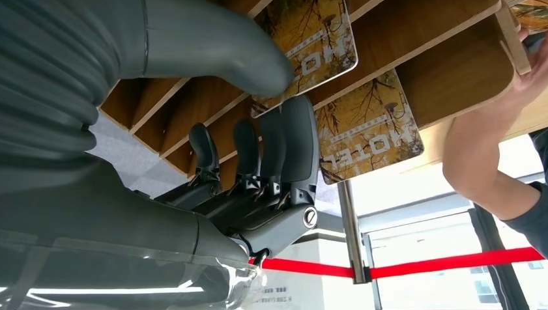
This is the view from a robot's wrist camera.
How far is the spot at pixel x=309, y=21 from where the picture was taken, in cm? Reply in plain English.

Maybe 11.5 centimeters.

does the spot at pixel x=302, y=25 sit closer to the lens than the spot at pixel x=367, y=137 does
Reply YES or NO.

YES.

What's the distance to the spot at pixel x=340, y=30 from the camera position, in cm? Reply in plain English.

Estimated at 10.4 centimeters.

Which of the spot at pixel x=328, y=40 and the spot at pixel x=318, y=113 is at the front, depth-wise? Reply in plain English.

the spot at pixel x=328, y=40

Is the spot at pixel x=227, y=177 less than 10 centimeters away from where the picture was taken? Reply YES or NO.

NO.

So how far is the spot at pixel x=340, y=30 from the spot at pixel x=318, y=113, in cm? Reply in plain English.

Somewhere around 6.0 centimeters.

